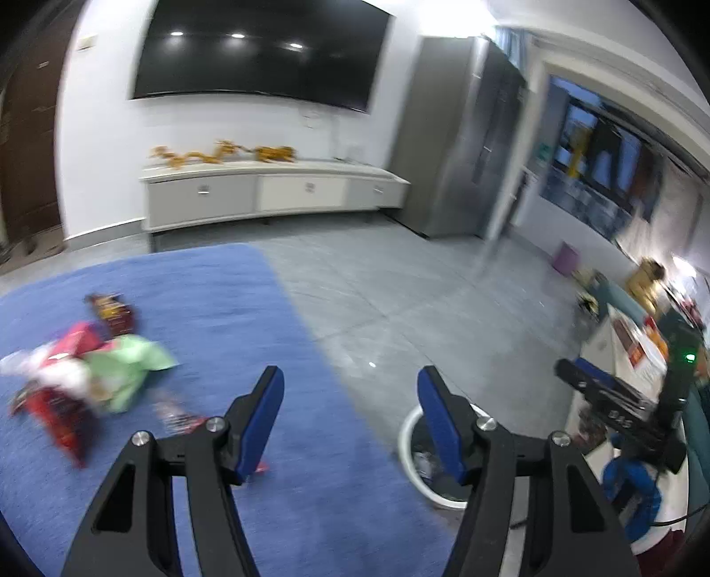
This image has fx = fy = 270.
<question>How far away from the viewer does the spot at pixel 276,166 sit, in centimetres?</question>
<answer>136.5 centimetres</answer>
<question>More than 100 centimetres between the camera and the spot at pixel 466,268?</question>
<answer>Yes</answer>
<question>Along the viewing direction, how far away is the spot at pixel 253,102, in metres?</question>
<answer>1.229 metres</answer>
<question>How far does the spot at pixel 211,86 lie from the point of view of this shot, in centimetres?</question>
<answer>98.0 centimetres</answer>
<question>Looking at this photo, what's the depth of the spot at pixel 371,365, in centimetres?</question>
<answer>94.4 centimetres</answer>
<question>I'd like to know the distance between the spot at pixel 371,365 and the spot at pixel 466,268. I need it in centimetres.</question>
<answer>128.2 centimetres</answer>
